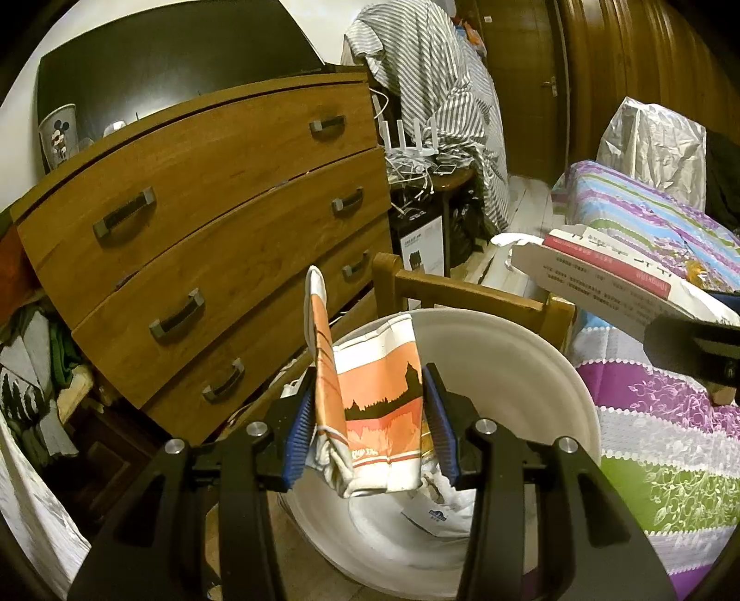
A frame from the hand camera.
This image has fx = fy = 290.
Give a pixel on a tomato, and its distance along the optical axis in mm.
Not in the image.
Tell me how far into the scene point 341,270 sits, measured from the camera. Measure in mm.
701 millimetres.
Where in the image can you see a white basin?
522,369
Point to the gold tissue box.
Not visible.
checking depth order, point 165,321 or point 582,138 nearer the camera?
Point 165,321.
